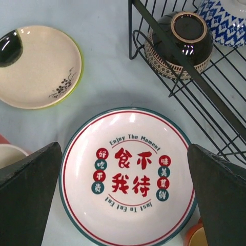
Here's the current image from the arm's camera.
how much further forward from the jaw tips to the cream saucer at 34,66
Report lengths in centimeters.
23.1cm.
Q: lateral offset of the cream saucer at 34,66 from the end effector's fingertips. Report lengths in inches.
Left by 6.0in.
